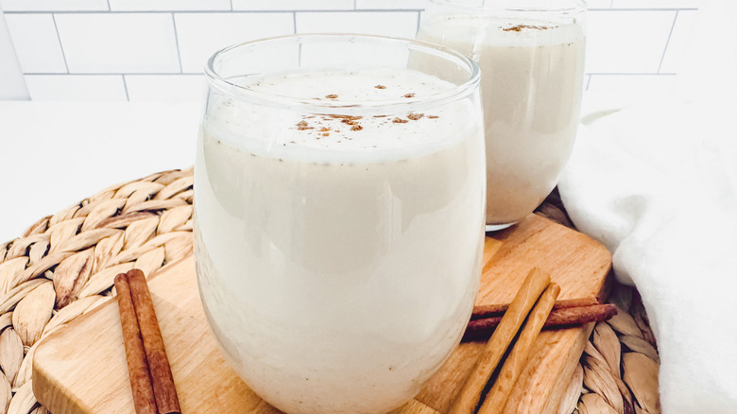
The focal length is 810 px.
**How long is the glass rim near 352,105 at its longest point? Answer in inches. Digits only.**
2.7

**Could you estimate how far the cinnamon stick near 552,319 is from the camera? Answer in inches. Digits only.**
11.2

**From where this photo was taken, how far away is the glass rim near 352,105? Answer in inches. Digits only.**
7.6

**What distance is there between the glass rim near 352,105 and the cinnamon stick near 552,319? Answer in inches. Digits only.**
5.1

